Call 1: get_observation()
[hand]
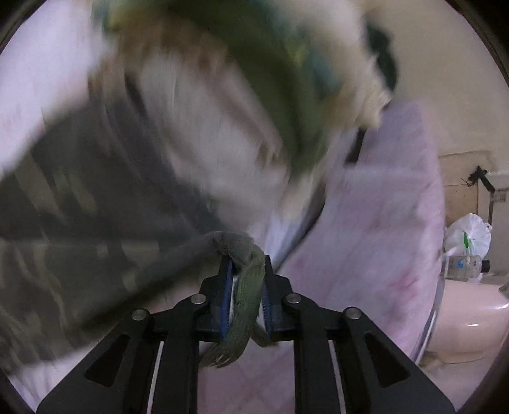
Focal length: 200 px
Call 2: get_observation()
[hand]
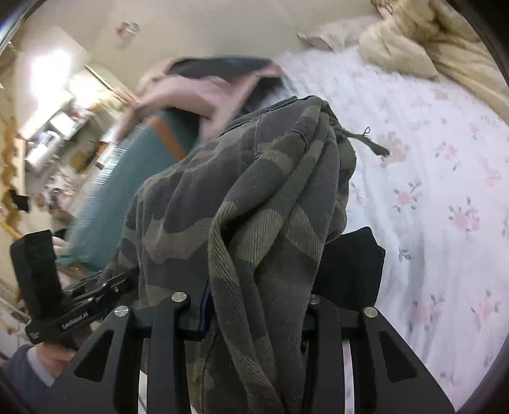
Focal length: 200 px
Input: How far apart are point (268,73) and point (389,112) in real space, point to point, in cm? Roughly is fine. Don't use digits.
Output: forty-seven centimetres
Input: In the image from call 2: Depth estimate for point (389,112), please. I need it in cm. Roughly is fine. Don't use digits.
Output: thirty centimetres
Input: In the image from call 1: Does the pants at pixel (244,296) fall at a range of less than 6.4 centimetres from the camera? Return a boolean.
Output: false
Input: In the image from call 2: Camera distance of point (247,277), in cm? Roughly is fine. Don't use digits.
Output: seven centimetres
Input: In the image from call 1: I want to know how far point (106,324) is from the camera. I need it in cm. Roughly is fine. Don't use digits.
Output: eleven centimetres
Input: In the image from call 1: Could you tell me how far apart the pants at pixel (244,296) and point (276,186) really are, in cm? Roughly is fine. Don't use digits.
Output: fifteen centimetres
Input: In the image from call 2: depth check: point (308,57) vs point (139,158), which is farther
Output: point (308,57)
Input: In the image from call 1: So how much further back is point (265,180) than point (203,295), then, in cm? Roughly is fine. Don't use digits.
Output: thirteen centimetres
